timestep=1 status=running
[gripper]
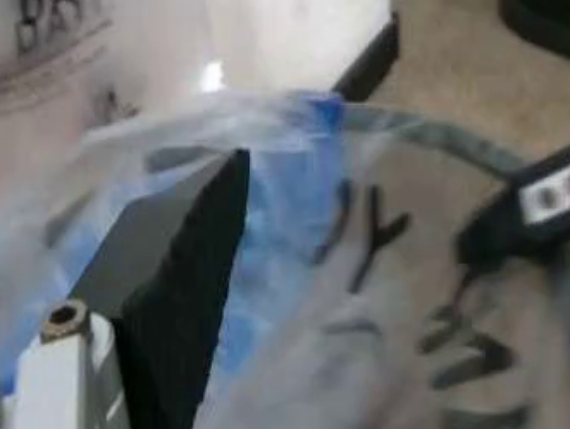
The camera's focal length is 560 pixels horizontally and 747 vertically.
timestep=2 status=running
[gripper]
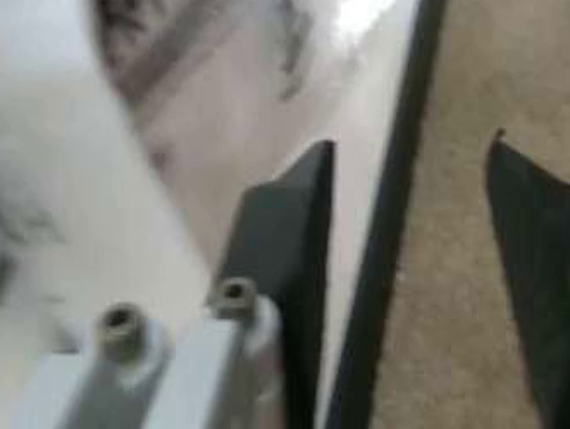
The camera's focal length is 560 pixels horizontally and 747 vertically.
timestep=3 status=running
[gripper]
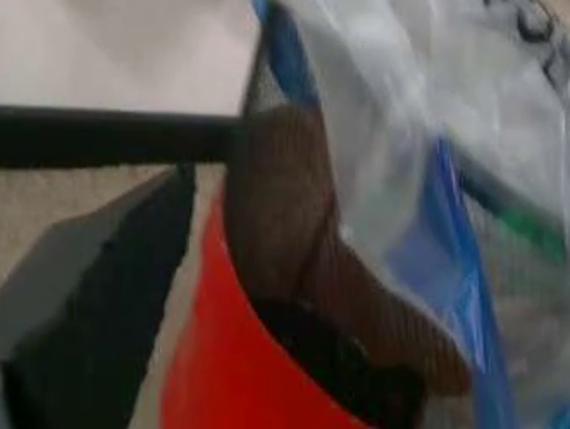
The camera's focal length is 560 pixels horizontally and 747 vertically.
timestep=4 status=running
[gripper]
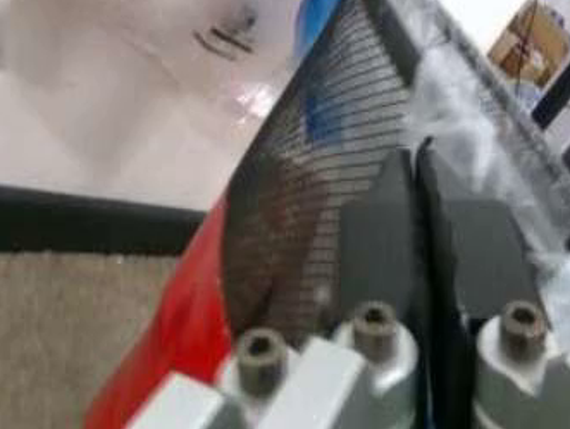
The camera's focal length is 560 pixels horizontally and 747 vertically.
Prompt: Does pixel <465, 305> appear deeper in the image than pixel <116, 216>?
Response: No

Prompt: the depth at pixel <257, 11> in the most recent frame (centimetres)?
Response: 39.4

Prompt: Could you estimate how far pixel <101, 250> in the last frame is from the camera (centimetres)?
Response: 55.4

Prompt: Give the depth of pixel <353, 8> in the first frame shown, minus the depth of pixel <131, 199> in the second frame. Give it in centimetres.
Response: 51.8

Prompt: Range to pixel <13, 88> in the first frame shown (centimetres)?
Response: 32.9

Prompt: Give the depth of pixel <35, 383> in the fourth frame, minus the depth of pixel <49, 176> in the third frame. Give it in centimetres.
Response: -10.0

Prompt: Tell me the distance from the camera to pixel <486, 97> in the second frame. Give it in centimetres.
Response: 55.5

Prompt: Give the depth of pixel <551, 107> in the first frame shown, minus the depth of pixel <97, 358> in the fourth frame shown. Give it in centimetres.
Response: 18.1

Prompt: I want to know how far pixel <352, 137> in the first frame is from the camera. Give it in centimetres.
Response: 19.3

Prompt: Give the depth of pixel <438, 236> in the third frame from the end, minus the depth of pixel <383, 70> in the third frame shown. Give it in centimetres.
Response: 33.6

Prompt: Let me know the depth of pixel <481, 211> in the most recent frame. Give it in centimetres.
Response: 10.9

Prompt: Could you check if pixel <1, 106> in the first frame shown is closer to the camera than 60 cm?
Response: Yes

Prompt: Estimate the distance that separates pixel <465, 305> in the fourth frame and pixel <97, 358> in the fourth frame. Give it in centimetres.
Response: 45.7

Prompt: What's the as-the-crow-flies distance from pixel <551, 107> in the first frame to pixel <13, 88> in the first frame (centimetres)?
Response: 61.0

